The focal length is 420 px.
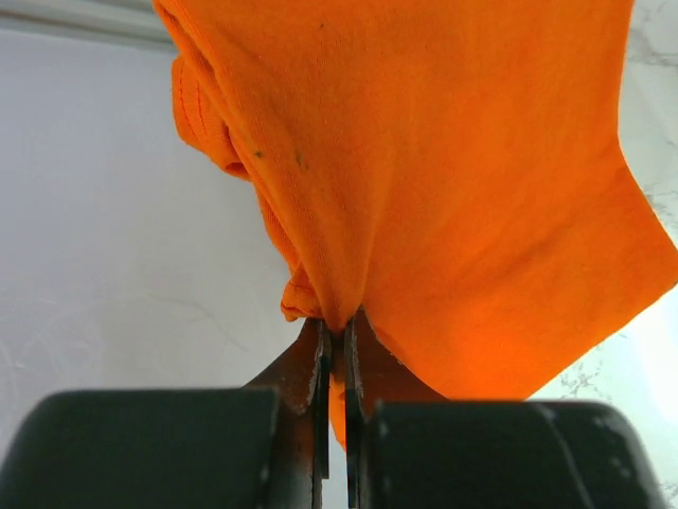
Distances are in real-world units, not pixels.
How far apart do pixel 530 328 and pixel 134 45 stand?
0.342 metres

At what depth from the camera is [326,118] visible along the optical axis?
131 mm

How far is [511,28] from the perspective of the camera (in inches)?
6.81

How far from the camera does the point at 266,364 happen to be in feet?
1.138

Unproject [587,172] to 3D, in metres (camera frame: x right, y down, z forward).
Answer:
(0.131, -0.045, 0.223)

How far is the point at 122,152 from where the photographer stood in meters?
0.293

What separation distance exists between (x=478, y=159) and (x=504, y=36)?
2.01 inches

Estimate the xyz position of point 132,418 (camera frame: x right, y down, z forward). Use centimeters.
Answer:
(-1.7, 1.3, 3.2)

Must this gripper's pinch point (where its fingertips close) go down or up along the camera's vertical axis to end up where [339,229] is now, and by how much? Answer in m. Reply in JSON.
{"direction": "up", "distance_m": 0.027}

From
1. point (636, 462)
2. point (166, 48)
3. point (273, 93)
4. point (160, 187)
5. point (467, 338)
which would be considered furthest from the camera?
point (166, 48)

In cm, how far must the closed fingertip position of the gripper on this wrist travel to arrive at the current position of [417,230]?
4.8

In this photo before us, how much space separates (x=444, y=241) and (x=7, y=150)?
0.255 metres

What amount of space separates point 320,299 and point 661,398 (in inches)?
13.07

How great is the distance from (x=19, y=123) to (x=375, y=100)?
234mm

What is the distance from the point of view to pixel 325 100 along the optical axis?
13.0 cm

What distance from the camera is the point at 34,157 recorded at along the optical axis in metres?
0.250

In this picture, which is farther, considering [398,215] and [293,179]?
[398,215]

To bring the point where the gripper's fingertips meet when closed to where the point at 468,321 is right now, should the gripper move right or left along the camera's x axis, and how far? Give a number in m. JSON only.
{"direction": "right", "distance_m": 0.062}

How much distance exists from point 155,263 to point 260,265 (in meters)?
0.093

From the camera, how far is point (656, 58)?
268mm

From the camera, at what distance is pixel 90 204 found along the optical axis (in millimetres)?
269

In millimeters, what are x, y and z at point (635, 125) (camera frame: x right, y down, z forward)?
(200, -90, 283)

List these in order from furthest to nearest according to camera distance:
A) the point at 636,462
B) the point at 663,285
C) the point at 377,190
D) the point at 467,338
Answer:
the point at 663,285, the point at 467,338, the point at 377,190, the point at 636,462

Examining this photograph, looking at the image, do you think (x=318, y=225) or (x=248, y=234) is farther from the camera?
(x=248, y=234)

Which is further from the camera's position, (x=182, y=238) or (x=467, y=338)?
(x=182, y=238)

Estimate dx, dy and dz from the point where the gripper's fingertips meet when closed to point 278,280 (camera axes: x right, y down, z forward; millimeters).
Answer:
(-59, 4, 228)

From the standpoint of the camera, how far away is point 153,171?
0.307 meters
